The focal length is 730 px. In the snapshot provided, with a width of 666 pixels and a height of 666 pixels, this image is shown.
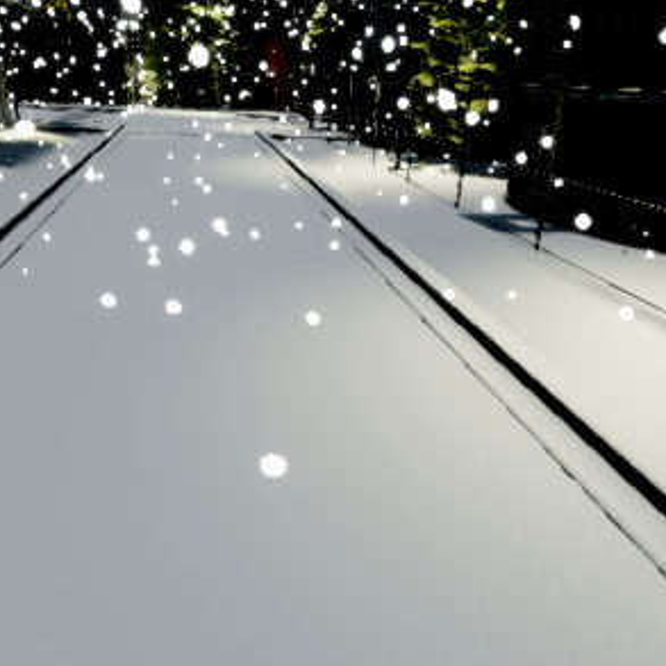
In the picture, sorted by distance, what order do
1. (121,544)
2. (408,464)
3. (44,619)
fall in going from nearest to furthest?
(44,619) < (121,544) < (408,464)

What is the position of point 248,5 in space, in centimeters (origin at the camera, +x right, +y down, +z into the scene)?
(-713, -2730, 6797)

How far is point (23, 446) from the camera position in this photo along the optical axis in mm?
6621

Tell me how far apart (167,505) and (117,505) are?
393 mm

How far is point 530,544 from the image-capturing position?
5398mm

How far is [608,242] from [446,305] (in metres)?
7.61

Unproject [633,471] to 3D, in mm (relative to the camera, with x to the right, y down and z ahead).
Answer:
(2616, 1227, 6173)

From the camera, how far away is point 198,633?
4.29 m

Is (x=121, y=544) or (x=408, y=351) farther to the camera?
(x=408, y=351)

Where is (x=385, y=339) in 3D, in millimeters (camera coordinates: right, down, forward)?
(717, 151, 9991)

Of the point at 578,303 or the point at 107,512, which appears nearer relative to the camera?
the point at 107,512

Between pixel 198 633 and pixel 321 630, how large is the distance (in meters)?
0.77

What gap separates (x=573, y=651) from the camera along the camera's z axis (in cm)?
425

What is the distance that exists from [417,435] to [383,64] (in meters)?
32.7

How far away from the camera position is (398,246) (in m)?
14.5

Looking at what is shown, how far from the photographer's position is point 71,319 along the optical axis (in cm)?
1028

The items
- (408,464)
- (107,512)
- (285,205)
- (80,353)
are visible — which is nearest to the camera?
(107,512)

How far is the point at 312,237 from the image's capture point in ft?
54.2

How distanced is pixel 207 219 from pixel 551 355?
10.4 metres

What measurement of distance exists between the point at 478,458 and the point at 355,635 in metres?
2.80

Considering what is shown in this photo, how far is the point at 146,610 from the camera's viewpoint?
450 centimetres

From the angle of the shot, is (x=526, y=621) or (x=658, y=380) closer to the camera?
(x=526, y=621)

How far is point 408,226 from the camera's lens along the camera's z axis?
18734mm
